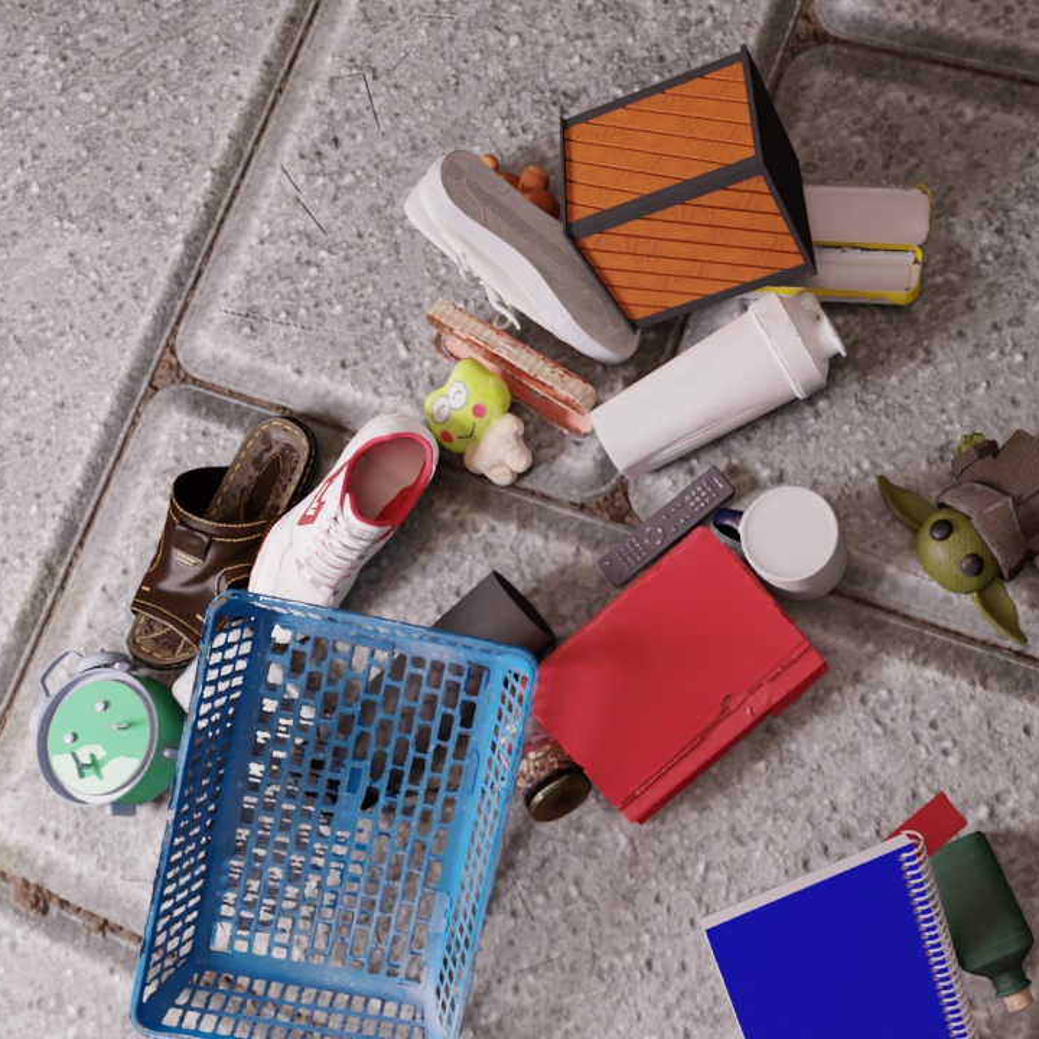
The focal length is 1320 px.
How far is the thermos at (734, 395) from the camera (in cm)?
115.3
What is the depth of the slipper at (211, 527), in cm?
122.4
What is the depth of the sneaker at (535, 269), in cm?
118.4
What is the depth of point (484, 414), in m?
1.182
